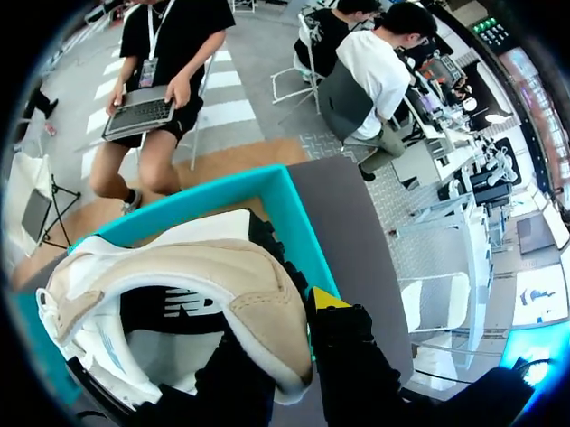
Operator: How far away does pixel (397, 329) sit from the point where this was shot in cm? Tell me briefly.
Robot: Roughly 47 cm from the viewpoint.
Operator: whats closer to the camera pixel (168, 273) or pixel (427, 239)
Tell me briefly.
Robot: Pixel (168, 273) is closer to the camera.
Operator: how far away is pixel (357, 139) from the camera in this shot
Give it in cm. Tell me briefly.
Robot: Roughly 102 cm.
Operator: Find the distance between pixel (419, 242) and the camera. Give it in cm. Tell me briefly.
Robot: Close to 179 cm.
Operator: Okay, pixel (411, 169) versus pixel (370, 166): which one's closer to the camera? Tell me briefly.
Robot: Pixel (370, 166) is the nearer one.
